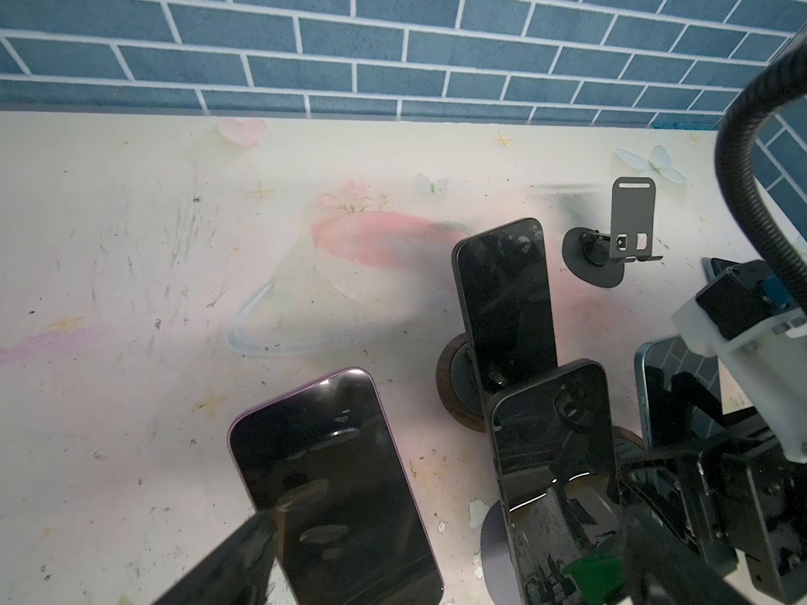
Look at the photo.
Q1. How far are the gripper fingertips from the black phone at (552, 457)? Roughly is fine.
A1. about 4 in

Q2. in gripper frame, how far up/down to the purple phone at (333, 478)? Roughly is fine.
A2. down by 2 in

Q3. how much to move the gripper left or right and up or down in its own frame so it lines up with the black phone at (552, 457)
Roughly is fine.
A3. right by 2 in, down by 2 in

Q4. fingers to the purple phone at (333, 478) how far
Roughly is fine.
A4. about 4 in

